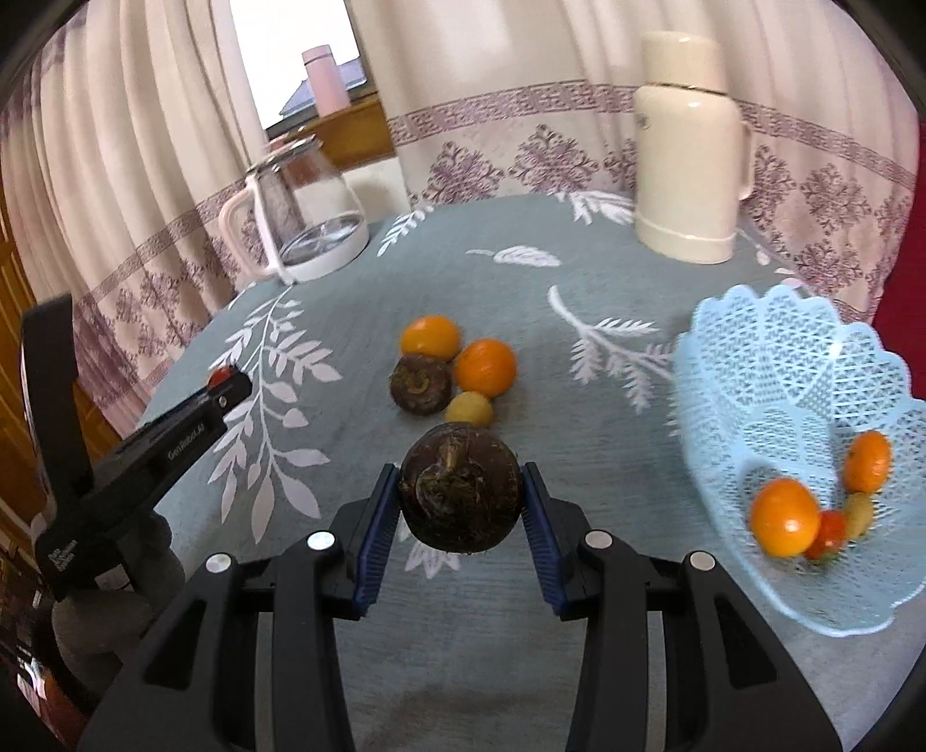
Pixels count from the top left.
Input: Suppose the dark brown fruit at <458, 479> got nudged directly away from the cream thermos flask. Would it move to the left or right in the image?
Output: left
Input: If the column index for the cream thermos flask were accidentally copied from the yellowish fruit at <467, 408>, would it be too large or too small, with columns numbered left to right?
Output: too small
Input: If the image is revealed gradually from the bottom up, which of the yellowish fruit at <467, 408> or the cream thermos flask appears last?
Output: the cream thermos flask
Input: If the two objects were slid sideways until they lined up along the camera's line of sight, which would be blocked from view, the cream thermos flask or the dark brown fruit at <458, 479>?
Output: the cream thermos flask
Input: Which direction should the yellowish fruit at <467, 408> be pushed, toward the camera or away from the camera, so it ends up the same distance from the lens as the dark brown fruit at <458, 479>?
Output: toward the camera
